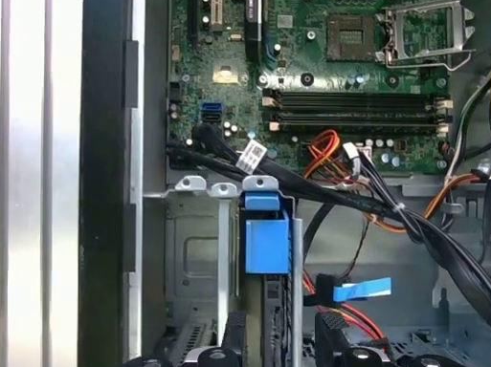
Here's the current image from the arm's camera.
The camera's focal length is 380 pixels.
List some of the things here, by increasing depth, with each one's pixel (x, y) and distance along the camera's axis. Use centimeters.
1. blue pull tab: [380, 287]; 17.9 cm
2. orange wire: [320, 157]; 26.1 cm
3. red wire: [332, 139]; 26.4 cm
4. orange wire: [438, 199]; 31.1 cm

